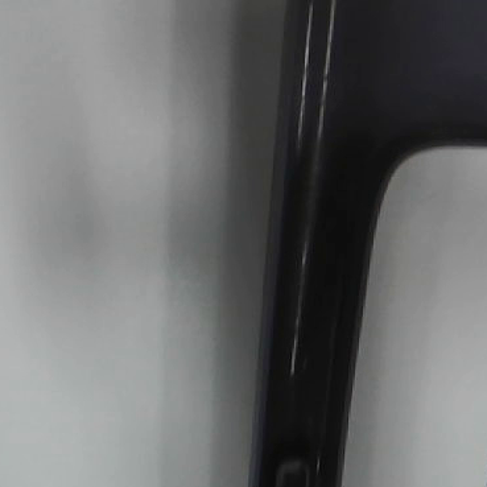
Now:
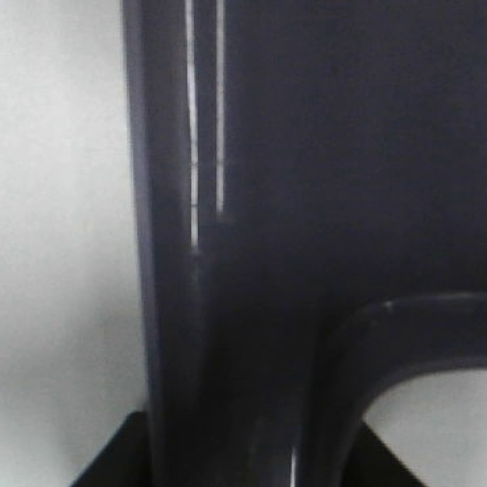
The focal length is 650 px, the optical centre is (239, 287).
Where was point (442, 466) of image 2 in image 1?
[431, 313]
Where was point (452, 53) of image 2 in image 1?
[440, 47]
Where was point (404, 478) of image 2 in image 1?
on the gripper
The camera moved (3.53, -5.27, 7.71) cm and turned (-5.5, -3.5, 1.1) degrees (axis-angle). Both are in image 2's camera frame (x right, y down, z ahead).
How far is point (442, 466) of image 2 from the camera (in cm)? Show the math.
Match in image 1: (431, 313)
Lens distortion: small
Without the rotation = (431, 313) rotated by (5.5, 3.5, -1.1) degrees = (475, 246)
Shift in y = 246 - 466 = -220 px
Pixels from centre = 246 - 287 = -41 px
Depth = (focal length * move down - pixels from centre * move ahead) / shift = (650 * (-5.27) - (-41) * 7.71) / (-220) = (-3425.5 - (-316.11)) / (-220) = -3109.39 / (-220) = 14.1 cm
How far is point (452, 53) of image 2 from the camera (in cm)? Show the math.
Match in image 1: (440, 47)
Lens distortion: small
Without the rotation = (440, 47) rotated by (5.5, 3.5, -1.1) degrees = (488, -37)
Shift in y = -37 - 53 = -90 px
Pixels from centre = -37 - 287 = -324 px
Depth = (focal length * move down - pixels from centre * move ahead) / shift = (650 * (-5.27) - (-324) * 7.71) / (-90) = (-3425.5 - (-2498.04)) / (-90) = -927.46 / (-90) = 10.3 cm
